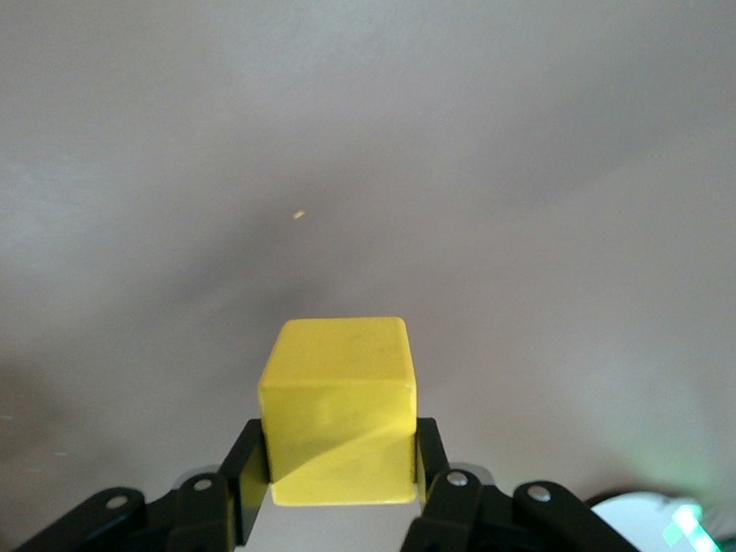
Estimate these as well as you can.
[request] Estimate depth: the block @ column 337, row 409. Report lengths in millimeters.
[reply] 136
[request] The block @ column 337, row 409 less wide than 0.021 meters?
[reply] no
